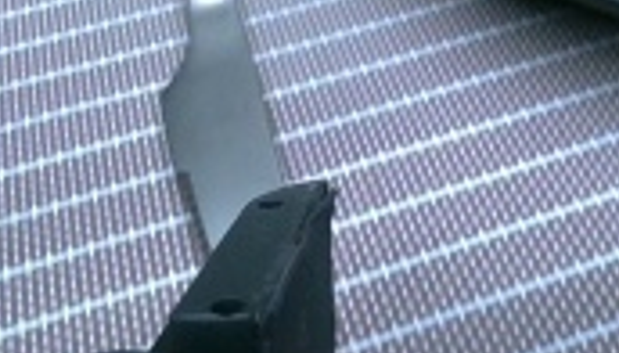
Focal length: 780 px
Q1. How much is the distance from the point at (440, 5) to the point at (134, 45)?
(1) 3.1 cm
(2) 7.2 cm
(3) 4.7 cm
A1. 2

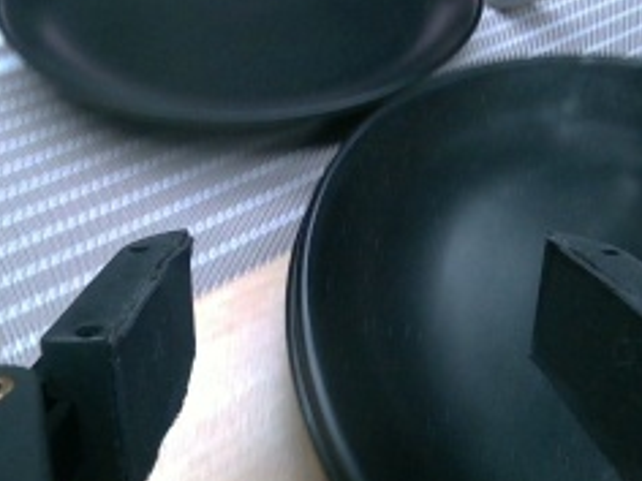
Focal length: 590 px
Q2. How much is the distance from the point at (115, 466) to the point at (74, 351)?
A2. 1.5 cm.

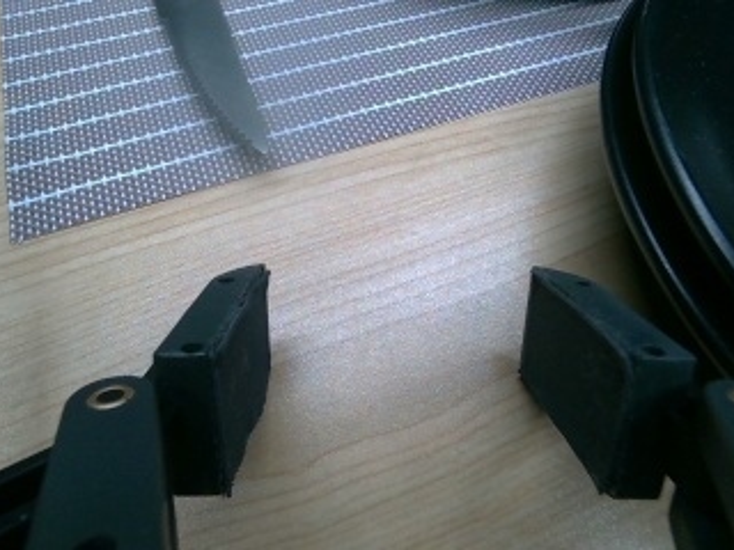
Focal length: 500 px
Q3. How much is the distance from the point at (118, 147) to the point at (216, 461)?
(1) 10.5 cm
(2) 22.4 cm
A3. 1

